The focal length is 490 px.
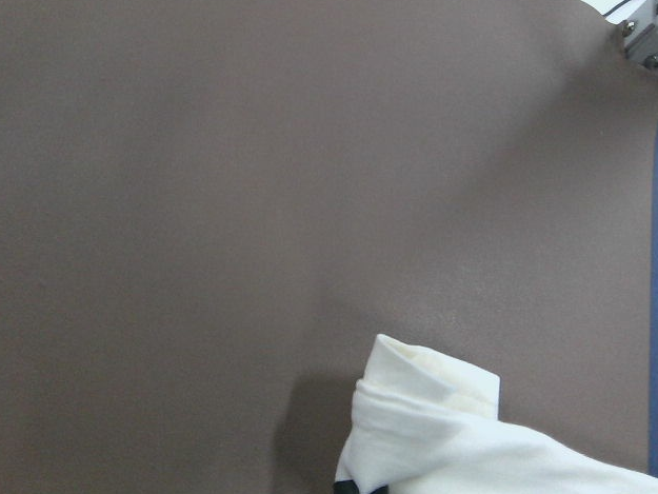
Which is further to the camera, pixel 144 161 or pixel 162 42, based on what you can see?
pixel 162 42

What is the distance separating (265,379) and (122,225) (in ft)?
0.265

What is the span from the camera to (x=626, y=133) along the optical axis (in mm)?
275

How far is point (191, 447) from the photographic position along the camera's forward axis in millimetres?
167

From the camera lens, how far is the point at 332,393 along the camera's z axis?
0.184 metres

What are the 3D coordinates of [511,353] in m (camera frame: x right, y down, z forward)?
(0.077, 0.045, 0.208)

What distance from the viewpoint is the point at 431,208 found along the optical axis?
0.225m

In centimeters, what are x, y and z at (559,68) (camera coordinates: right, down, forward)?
(13.2, -10.2, 28.0)

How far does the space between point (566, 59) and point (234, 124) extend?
0.657 feet

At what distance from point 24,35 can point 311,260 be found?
157 mm

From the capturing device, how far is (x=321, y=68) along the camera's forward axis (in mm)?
240

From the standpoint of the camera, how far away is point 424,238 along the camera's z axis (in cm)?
21.9

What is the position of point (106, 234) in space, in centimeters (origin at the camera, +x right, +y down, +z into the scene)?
(-8.5, -0.5, 18.6)

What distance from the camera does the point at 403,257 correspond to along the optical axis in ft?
0.697

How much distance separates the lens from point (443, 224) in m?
0.223

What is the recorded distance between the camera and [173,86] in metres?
0.217

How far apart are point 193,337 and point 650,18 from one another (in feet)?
0.990

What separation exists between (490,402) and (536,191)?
0.115 metres

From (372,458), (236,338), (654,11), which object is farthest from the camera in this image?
(654,11)

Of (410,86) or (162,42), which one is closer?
(162,42)

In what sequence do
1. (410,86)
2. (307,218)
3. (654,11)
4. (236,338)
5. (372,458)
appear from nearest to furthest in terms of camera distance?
(372,458) → (236,338) → (307,218) → (410,86) → (654,11)

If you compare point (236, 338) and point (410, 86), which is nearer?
point (236, 338)
